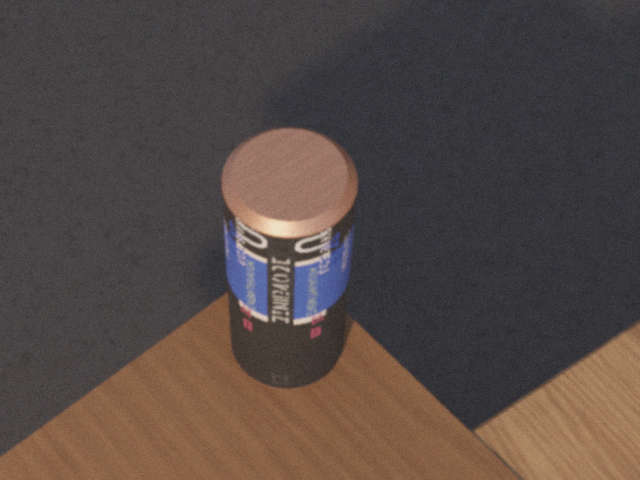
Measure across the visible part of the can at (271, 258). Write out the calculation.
True size ≈ 5.1 cm
Edge pixels: (226, 258), (350, 258)
Size in the image = 350 − 226 = 124 px
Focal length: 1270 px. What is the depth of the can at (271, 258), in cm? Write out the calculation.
Depth = focal length × true size / size in the image = 1270 × 5.1 / 124 = 52.2 cm
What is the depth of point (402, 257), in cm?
149.8
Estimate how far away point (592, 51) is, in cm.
168.9
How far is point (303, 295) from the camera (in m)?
0.516
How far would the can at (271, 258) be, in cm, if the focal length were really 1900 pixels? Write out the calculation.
Depth = focal length × true size / size in the image = 1900 × 5.1 / 124 = 78.1 cm
